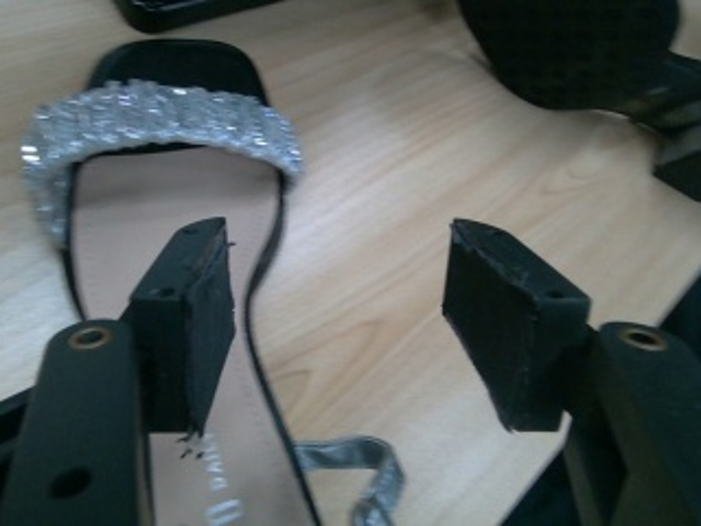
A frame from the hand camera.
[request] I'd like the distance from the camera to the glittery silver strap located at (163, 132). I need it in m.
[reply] approx. 0.153 meters
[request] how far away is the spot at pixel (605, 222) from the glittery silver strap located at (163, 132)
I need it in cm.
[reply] approx. 26.4 centimeters
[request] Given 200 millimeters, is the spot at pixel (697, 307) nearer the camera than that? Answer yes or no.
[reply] no
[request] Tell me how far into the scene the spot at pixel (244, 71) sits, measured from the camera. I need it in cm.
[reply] approx. 21.9 centimeters
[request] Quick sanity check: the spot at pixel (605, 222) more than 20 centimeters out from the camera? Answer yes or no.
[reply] yes
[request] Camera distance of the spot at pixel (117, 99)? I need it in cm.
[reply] approx. 15.1 centimeters
